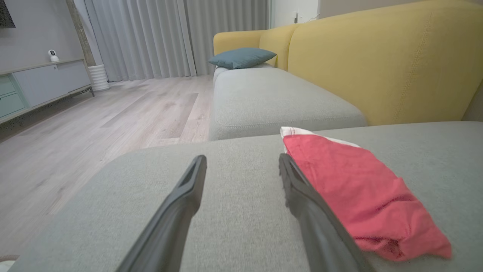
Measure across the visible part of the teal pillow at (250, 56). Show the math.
Physical span ≈ 64.4 cm
Edge pixels: (208, 60), (275, 55)
Span in pixels = √((275 − 208)² + (60 − 55)²) = 67 px
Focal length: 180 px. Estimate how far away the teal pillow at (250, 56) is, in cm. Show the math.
Distance = focal length × physical span ÷ span in pixels = 180 × 64.4 ÷ 67 = 173.0 cm
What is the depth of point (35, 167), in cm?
103.1
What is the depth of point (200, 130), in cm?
135.5
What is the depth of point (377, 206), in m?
0.190
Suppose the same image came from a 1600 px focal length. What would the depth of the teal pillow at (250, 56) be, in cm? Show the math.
Distance = focal length × physical span ÷ span in pixels = 1600 × 64.4 ÷ 67 = 1537.9 cm
